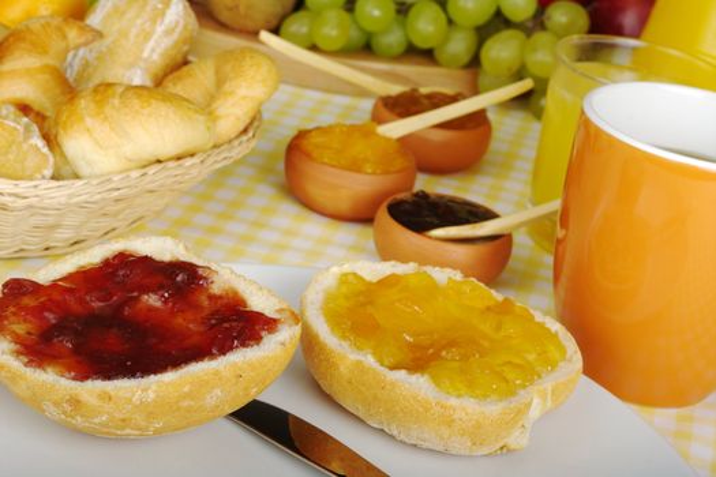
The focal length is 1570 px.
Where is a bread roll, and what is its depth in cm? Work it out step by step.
Pixel: (416, 390)
Endpoints: (302, 335), (533, 420)
Span in the image = √((533 - 302)² + (420 - 335)²) = 246 px
Actual span ≈ 9.0 cm
Depth = focal length · actual span / span in the image = 1570 · 9.0 / 246 = 57.4 cm
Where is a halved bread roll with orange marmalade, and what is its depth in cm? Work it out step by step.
Pixel: (435, 355)
Endpoints: (302, 314), (566, 395)
Span in the image = √((566 - 302)² + (395 - 314)²) = 276 px
Actual span ≈ 10.3 cm
Depth = focal length · actual span / span in the image = 1570 · 10.3 / 276 = 58.6 cm
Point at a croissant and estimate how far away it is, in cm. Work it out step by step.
Pixel: (127, 128)
Endpoints: (52, 132), (212, 124)
Span in the image = √((212 - 52)² + (132 - 124)²) = 160 px
Actual span ≈ 6.9 cm
Depth = focal length · actual span / span in the image = 1570 · 6.9 / 160 = 67.7 cm
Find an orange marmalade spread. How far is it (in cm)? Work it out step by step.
Pixel: (443, 331)
Endpoints: (323, 301), (558, 364)
Span in the image = √((558 - 323)² + (364 - 301)²) = 243 px
Actual span ≈ 9.2 cm
Depth = focal length · actual span / span in the image = 1570 · 9.2 / 243 = 59.4 cm
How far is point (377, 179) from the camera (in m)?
0.77
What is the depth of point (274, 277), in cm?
65.3
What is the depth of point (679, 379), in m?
0.63
